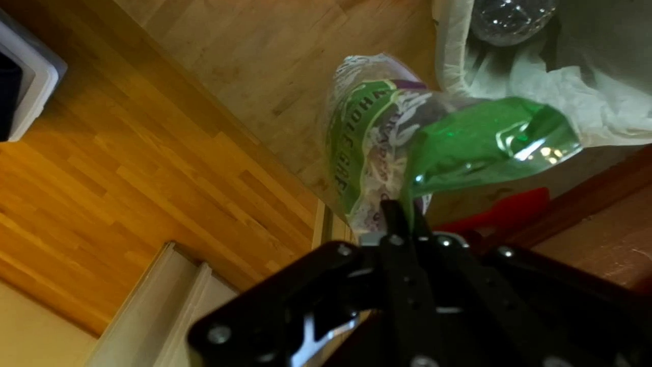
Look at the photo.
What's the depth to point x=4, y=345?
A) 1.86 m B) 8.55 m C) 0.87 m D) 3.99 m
A) 1.86 m
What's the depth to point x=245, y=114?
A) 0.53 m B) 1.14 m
A) 0.53 m
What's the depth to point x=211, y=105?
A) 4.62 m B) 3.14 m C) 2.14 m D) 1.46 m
D) 1.46 m
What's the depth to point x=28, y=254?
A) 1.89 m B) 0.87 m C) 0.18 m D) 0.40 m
A) 1.89 m
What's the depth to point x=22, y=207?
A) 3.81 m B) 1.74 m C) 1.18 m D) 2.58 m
B) 1.74 m
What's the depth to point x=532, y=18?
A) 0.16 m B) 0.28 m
B) 0.28 m
